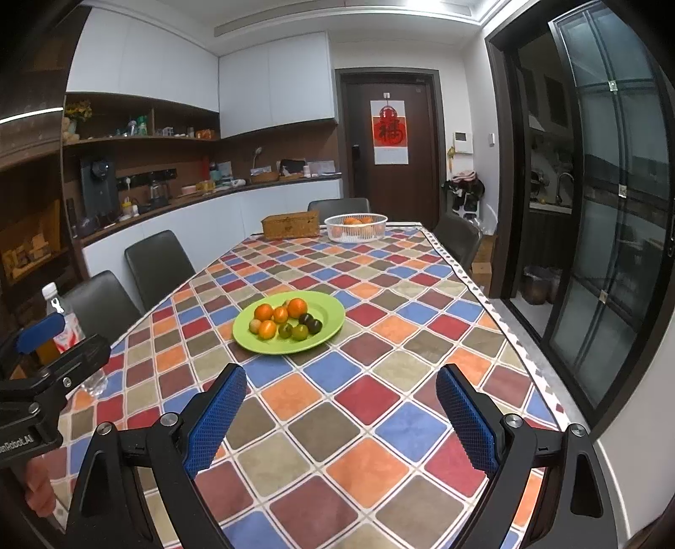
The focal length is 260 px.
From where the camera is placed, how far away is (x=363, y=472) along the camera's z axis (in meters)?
0.23

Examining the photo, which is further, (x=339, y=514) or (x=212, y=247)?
(x=212, y=247)

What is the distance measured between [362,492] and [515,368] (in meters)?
0.29

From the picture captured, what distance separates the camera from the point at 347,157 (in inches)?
86.41

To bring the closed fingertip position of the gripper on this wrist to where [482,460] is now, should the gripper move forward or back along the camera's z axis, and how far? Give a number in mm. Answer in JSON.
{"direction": "back", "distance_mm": 70}

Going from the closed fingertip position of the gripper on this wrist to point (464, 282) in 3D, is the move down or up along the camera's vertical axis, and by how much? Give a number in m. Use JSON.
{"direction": "up", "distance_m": 0.058}

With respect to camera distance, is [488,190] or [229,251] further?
[488,190]

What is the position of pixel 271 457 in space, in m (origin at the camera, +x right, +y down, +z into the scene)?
(-0.081, 0.191, 0.247)

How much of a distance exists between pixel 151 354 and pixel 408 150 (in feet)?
8.39

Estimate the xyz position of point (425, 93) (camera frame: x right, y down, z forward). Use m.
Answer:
(0.825, -1.946, 1.918)

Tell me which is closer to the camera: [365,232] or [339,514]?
[339,514]

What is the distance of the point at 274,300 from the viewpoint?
0.56 metres

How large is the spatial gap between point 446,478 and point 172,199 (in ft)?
7.15

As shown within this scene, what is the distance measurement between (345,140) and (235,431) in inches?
94.19

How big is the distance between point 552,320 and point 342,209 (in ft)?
4.71

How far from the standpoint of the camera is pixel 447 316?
489mm

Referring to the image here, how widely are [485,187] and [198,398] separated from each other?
2370mm

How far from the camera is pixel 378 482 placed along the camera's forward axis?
216 mm

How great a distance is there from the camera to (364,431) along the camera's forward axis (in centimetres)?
27.9

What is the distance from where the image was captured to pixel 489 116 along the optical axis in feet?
4.84

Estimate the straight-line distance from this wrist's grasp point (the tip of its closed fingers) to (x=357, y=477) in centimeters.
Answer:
18.5

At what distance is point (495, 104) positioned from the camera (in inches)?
51.58

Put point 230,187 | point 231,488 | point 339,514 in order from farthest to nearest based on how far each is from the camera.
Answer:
point 230,187 > point 231,488 > point 339,514

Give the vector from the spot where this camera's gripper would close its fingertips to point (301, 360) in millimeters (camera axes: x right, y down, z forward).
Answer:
(-65, 75, 278)

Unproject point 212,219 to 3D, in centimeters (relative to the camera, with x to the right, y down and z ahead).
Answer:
(-93.1, -51.5, 167.1)

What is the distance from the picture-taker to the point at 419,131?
2114 mm

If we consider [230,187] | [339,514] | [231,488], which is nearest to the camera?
[339,514]
